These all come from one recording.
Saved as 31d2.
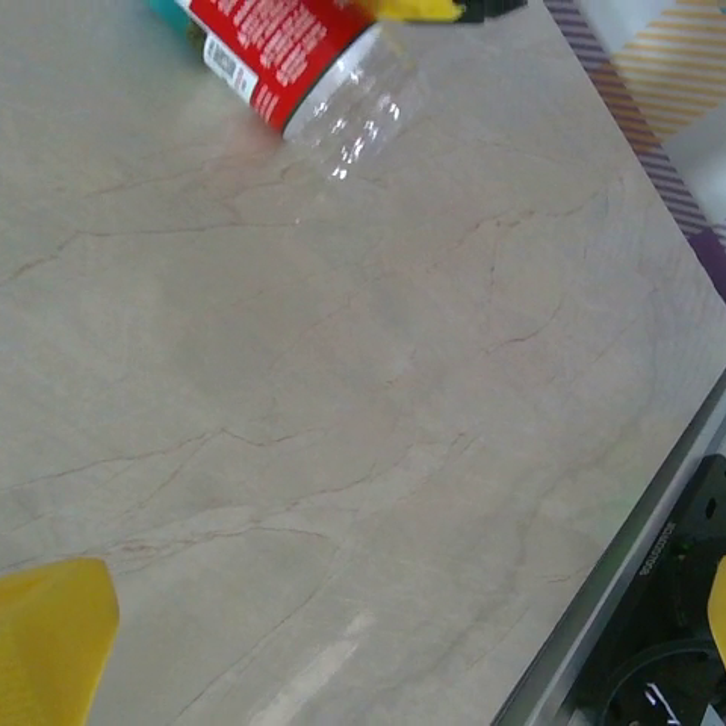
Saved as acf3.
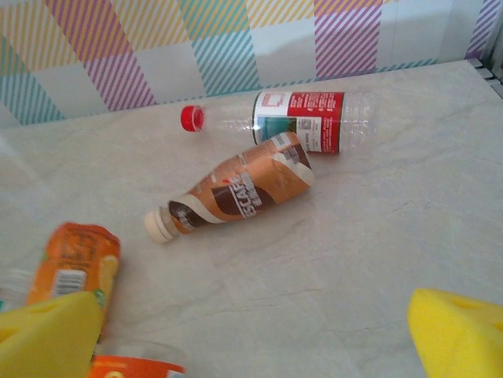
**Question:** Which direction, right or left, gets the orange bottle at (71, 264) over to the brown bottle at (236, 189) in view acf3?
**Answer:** right

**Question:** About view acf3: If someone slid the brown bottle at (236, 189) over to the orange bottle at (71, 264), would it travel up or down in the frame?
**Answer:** down

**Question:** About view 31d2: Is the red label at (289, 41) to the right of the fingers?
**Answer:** no

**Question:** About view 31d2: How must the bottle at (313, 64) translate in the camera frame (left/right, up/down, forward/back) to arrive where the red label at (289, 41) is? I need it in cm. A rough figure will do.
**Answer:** left by 1 centimetre, then up by 1 centimetre, then back by 0 centimetres

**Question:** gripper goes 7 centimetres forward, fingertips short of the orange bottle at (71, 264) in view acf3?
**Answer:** yes

